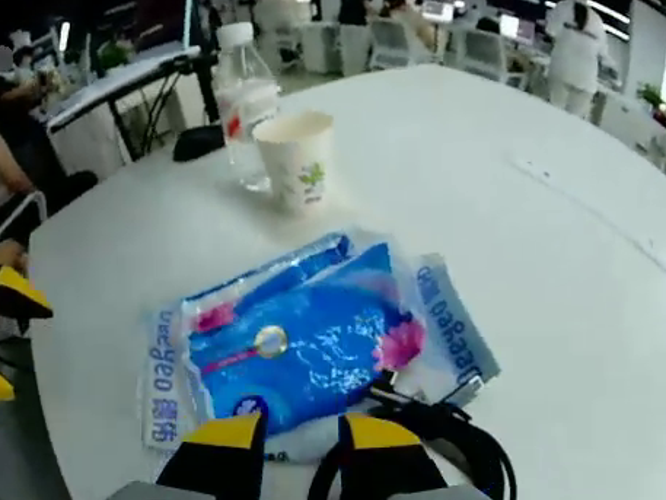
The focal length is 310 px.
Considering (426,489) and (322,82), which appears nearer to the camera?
(426,489)

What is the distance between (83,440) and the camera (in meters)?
0.127

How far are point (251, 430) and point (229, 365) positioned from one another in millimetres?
80

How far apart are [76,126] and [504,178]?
5.453 feet

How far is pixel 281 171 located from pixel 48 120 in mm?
383

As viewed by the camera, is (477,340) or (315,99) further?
(315,99)

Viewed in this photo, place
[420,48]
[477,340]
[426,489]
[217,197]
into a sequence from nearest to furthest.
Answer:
1. [426,489]
2. [477,340]
3. [217,197]
4. [420,48]

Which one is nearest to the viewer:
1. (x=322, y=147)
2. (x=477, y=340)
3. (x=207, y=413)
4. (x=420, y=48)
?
(x=207, y=413)

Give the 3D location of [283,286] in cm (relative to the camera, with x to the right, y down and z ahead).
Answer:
(-3.2, 2.4, 19.9)

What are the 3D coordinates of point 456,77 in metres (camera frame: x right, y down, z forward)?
(0.378, -0.506, 0.757)

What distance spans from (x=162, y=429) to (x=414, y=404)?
0.461 ft

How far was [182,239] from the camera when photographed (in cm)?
27.1

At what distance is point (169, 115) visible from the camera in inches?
65.17

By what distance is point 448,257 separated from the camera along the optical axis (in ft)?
0.805

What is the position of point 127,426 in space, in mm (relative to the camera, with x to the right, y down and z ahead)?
(-131, 115, 142)

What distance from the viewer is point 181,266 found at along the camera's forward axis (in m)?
0.246

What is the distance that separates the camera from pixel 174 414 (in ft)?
0.470

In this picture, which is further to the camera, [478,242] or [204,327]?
[478,242]

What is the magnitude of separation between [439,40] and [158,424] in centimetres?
331.0

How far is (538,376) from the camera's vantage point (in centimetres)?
16.4

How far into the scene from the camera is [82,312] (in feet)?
0.681

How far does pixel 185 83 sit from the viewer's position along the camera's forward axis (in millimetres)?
1484

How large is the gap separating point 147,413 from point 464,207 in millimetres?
318
